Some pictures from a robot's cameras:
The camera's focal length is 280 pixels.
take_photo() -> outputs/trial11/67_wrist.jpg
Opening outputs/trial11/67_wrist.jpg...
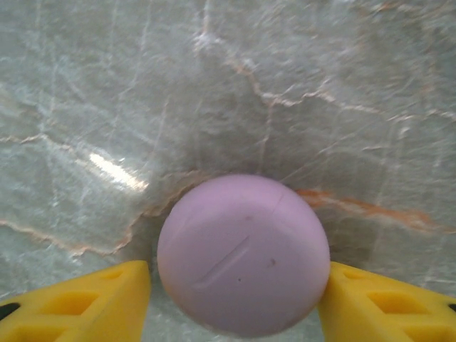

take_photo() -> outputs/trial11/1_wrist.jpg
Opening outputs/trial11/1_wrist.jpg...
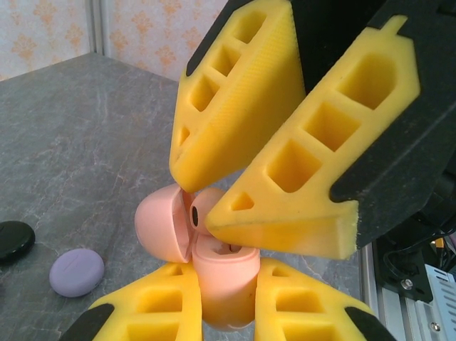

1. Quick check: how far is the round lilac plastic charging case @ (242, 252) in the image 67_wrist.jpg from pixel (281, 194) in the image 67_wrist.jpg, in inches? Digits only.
0.7
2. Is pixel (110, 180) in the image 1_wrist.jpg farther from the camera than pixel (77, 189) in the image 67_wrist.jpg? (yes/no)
Yes.
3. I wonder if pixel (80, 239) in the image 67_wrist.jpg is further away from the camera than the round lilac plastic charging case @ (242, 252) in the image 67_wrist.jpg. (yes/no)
Yes.
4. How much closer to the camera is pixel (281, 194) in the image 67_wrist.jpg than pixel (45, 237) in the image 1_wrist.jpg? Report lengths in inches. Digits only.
9.5
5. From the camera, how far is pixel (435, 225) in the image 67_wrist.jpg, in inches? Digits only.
3.3
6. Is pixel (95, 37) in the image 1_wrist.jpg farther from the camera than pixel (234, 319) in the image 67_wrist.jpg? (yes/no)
Yes.
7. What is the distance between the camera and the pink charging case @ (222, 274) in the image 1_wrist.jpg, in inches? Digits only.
2.9
